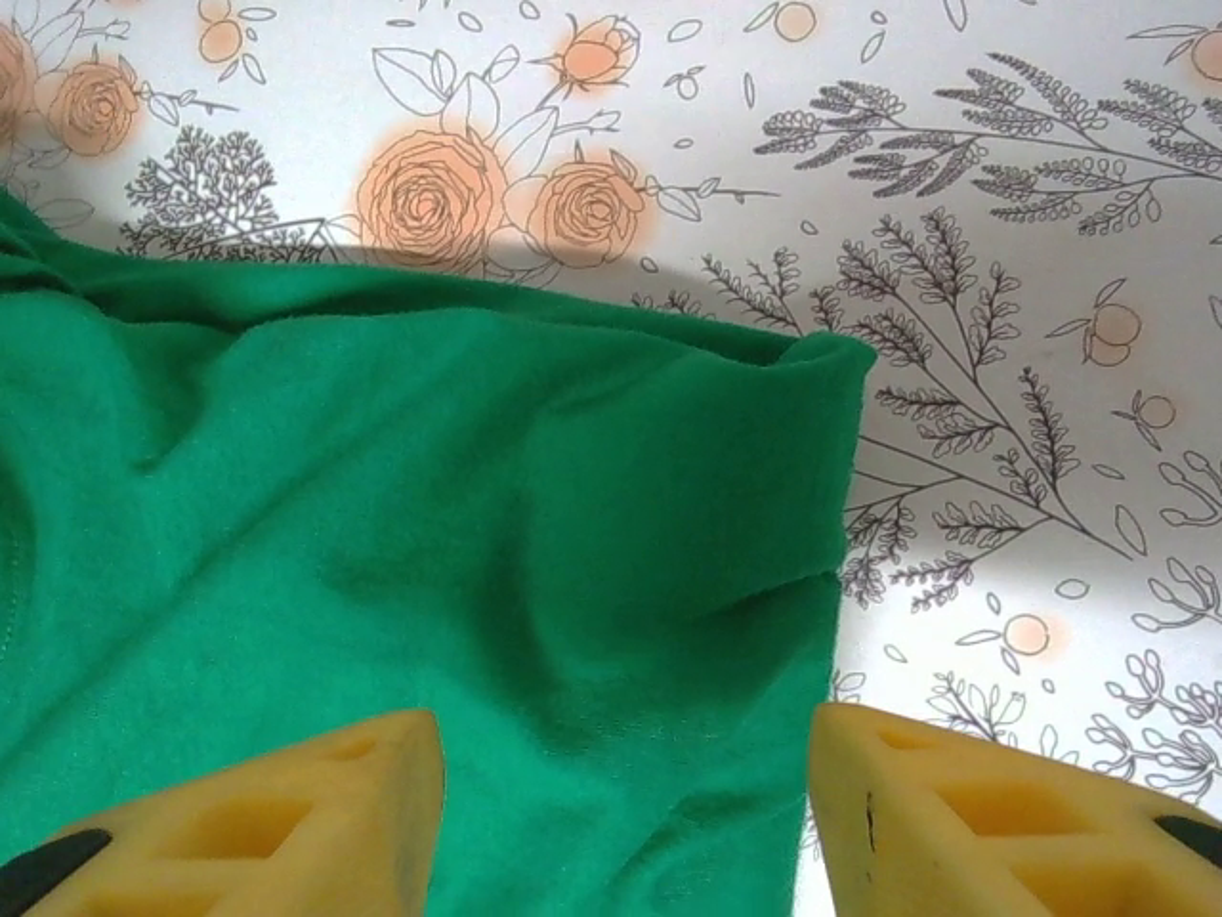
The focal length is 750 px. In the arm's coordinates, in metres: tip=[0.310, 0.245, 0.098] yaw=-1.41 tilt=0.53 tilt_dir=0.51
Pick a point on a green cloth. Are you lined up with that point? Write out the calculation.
Green cloth: pixel (312, 497)
Going straight down, the gripper lands at: (679, 651)
Gap right in the picture ≈ -0.076 m
Gap up in the picture ≈ 0.032 m
Picture right, in the arm's axes = (cos(yaw), sin(yaw)) = (cos(-1.41), sin(-1.41)) = (0.160, -0.987)
Picture up, in the arm's axes = (-sin(yaw), cos(yaw)) = (0.987, 0.160)
Move = gap right · picture right + gap up · picture up = -0.076 · (0.160, -0.987) + 0.032 · (0.987, 0.160) = (0.019, 0.080) m
New position = tip + move = (0.310, 0.245) + (0.019, 0.080) = (0.329, 0.325) m
Length of the move = √(0.019² + 0.080²) = 0.082 m
Lined up (within 0.02 m)? 0.082 ≥ 0.02, so no
